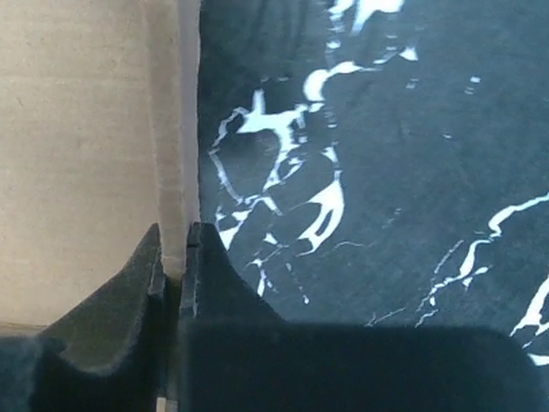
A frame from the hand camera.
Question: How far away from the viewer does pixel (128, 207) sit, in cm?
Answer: Pixel (128, 207) sits about 18.7 centimeters away.

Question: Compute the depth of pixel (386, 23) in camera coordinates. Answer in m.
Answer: I'd estimate 0.172 meters.

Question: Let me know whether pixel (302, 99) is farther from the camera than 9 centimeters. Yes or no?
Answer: Yes.

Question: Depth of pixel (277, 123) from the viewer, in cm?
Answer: Maybe 18.5 centimeters.

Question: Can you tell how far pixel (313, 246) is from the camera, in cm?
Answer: It's roughly 20.7 centimeters from the lens.

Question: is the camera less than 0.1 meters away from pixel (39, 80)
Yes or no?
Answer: No.

